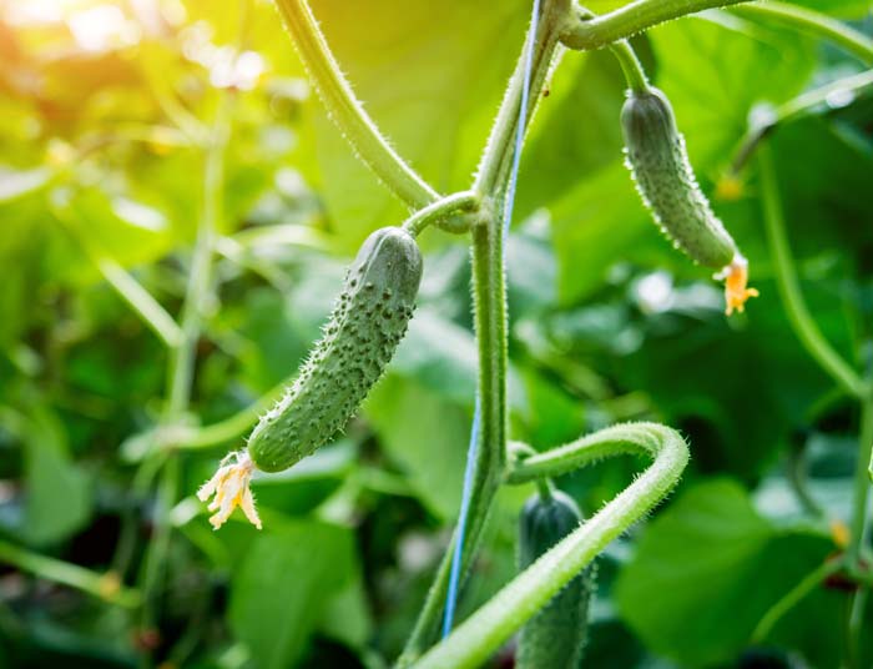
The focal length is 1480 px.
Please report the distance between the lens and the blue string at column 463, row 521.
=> ~455 mm.
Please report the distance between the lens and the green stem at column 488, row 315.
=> ~456 mm.
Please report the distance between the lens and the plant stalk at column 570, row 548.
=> ~390 mm.
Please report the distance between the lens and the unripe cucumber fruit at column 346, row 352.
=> ~414 mm.
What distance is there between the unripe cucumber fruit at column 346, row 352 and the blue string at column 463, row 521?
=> ~75 mm.
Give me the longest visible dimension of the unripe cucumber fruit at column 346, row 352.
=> ~76 mm.
